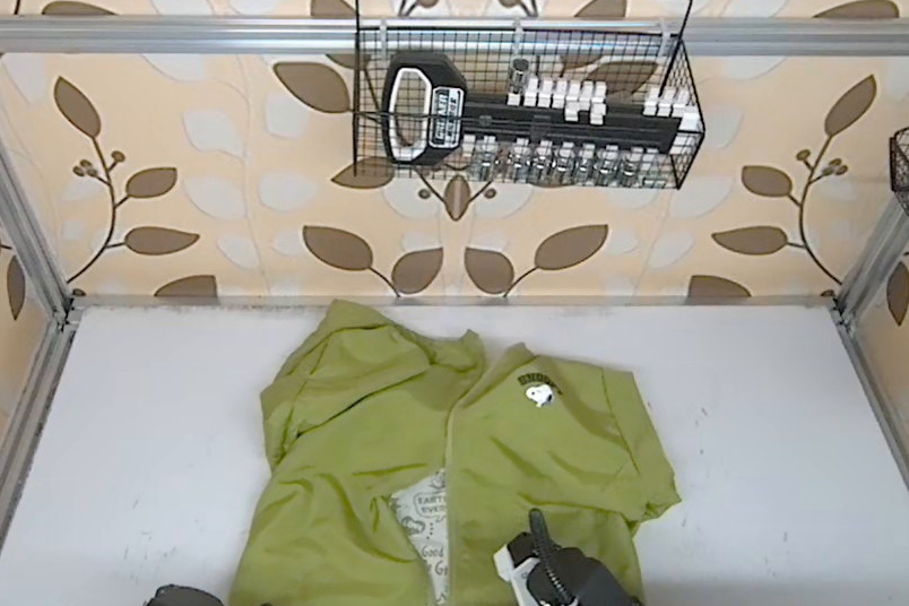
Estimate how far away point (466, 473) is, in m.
1.00
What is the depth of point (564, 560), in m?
0.71
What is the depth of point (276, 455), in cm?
100.5
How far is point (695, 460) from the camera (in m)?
1.06
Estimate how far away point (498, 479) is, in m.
1.00
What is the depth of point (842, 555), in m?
0.97
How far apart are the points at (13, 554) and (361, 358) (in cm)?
48.2
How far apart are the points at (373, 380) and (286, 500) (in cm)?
18.6
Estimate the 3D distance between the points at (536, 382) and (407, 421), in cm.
16.2
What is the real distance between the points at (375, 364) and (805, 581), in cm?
57.2
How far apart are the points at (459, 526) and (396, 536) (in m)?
0.08
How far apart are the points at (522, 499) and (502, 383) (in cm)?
14.3
